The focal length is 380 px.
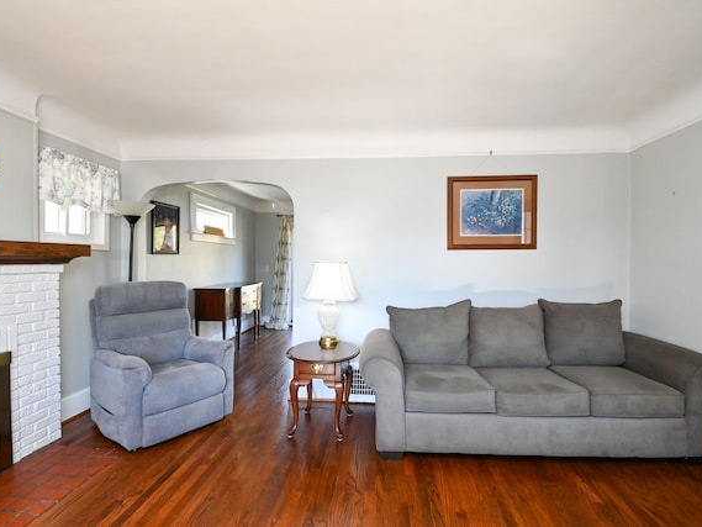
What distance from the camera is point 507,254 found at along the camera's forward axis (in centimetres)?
331

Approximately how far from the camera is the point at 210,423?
9.64ft

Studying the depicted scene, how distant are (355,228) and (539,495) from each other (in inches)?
90.8

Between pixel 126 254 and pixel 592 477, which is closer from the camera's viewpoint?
pixel 592 477

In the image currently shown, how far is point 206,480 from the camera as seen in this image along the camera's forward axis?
7.29 feet

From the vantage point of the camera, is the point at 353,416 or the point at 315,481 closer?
the point at 315,481

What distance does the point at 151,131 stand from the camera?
338 centimetres

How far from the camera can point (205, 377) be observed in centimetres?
283

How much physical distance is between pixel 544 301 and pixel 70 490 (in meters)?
3.36

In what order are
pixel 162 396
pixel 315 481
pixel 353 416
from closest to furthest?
1. pixel 315 481
2. pixel 162 396
3. pixel 353 416

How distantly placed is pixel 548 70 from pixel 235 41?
5.78ft

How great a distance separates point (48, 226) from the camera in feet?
9.54

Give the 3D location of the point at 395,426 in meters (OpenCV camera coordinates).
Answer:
(0.28, 1.03, 2.43)

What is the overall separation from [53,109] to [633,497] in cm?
446

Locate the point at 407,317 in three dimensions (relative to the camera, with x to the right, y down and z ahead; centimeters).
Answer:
(45, 42, 300)

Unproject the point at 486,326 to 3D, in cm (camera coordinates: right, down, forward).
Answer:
(105, 48, 294)

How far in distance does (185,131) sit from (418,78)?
2101 millimetres

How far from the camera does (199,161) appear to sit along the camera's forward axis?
3.59m

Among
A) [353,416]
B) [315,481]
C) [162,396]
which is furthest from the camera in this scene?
[353,416]

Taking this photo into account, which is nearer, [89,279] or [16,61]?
[16,61]

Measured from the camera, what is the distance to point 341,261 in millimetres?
3464

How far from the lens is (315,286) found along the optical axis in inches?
119

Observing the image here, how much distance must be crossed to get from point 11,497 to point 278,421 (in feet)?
5.06
